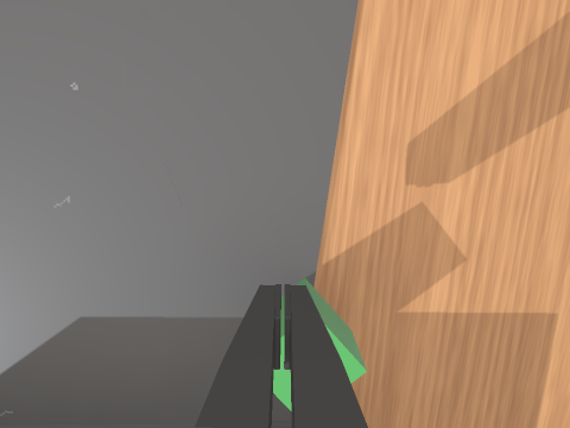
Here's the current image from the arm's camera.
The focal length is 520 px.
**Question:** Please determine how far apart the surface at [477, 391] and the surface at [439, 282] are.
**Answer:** 4.7 cm

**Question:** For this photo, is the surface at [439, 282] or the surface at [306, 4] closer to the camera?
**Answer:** The surface at [306, 4]

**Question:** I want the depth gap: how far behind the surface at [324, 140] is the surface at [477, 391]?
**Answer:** 2.9 cm

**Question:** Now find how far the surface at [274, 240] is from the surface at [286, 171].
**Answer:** 2.3 cm

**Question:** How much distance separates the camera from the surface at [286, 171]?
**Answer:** 16.5 cm

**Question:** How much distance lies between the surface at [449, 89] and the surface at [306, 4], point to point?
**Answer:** 5.1 cm

